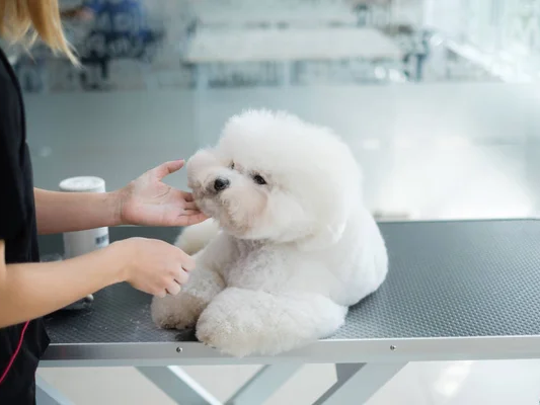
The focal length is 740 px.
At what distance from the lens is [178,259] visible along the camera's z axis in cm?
112

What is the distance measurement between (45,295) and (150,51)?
272 cm

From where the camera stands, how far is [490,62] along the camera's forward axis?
3.57 metres

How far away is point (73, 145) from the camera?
3.64 metres

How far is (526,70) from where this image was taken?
3.61 metres

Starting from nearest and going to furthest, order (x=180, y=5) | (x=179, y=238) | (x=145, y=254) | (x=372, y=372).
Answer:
(x=145, y=254) < (x=372, y=372) < (x=179, y=238) < (x=180, y=5)

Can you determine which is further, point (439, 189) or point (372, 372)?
point (439, 189)

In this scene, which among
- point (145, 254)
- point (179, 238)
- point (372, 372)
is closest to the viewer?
point (145, 254)

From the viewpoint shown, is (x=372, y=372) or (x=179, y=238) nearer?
(x=372, y=372)

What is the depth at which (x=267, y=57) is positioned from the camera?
139 inches

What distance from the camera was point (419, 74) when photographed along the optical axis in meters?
3.58

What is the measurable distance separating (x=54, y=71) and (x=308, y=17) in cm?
124

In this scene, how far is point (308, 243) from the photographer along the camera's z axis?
1302mm

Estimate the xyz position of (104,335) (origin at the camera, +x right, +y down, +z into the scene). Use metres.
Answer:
(-0.30, 0.24, 1.34)

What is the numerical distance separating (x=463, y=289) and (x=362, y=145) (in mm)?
2203

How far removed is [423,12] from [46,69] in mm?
1816

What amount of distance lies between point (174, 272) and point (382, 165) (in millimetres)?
2688

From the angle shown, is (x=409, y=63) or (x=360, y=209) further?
(x=409, y=63)

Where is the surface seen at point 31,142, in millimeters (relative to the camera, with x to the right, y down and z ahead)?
(-1155, -292, 3613)

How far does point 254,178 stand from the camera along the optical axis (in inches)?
50.3

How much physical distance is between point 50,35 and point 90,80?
2.68 metres

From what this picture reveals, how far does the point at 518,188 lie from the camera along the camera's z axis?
12.1 ft

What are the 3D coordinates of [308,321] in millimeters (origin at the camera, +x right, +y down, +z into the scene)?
(65, 201, 1257)
